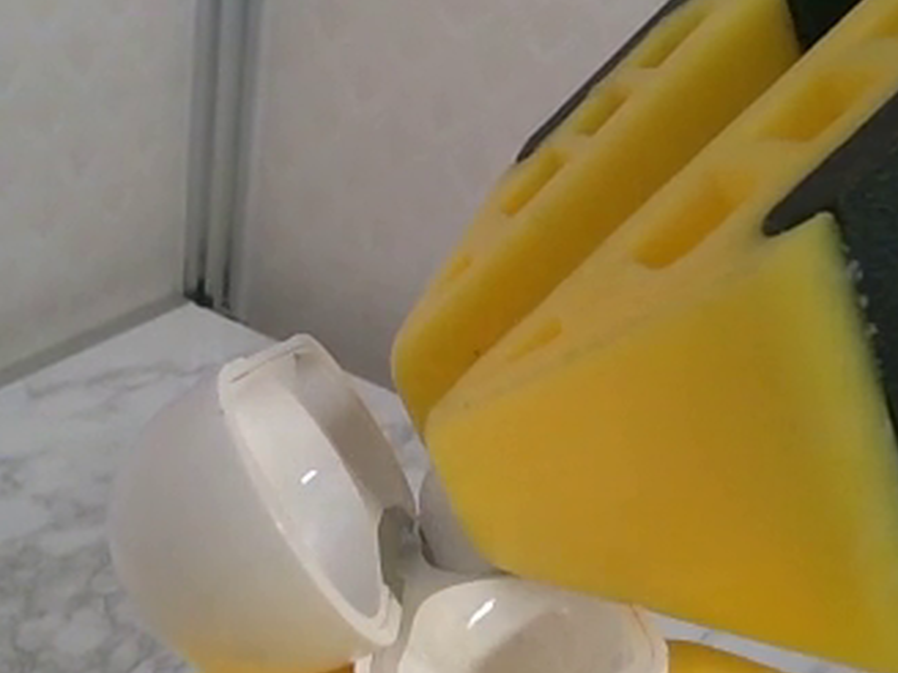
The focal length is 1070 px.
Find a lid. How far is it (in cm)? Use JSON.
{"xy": [264, 502], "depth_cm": 6.2}
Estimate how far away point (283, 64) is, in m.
0.800
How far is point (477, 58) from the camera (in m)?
0.730
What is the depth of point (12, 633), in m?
0.510
